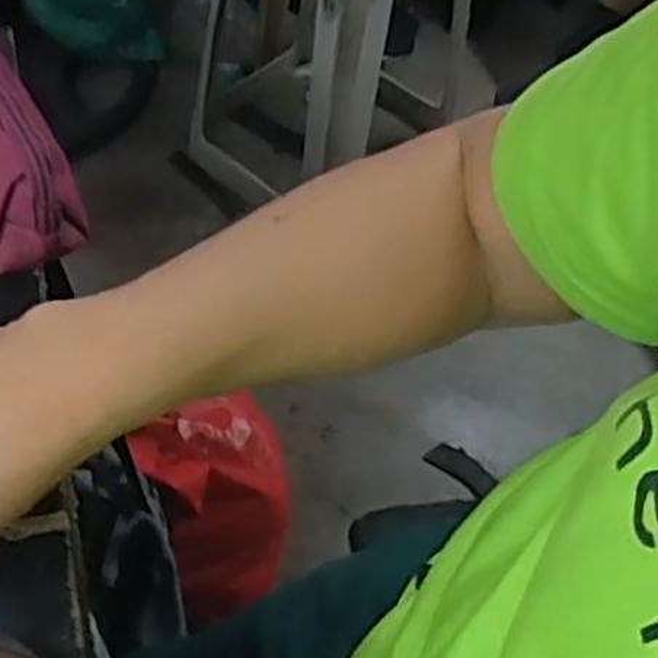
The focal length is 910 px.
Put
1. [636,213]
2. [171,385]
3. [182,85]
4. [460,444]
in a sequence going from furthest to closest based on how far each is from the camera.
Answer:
1. [182,85]
2. [460,444]
3. [171,385]
4. [636,213]

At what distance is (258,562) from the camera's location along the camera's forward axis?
1.04 meters

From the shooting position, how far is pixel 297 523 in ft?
3.87

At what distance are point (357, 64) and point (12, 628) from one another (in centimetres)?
99.8

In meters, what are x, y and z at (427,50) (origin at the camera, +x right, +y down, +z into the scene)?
(0.168, -0.493, 1.679)

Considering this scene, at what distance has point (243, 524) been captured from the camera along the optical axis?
1012 millimetres

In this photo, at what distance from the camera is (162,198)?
138.2 centimetres

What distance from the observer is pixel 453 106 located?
1.55m

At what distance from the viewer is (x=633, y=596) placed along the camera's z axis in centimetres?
23.7

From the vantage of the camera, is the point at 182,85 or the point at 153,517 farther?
the point at 182,85

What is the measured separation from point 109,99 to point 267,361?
1323 mm

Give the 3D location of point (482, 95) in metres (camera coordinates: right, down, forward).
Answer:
(0.242, -0.377, 1.543)

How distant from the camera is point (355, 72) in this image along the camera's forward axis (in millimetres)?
1224

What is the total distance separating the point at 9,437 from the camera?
28.4cm

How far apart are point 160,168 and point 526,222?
122.4cm

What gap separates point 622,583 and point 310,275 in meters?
0.16

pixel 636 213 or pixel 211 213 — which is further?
pixel 211 213

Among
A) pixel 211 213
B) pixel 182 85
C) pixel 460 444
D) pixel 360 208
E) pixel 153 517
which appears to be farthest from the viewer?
pixel 182 85

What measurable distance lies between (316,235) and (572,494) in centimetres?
13.8

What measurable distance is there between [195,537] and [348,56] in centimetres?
64.3

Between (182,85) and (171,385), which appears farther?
(182,85)

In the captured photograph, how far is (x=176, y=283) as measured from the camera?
1.079ft

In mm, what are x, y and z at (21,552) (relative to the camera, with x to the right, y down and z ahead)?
(-126, 92, 359)
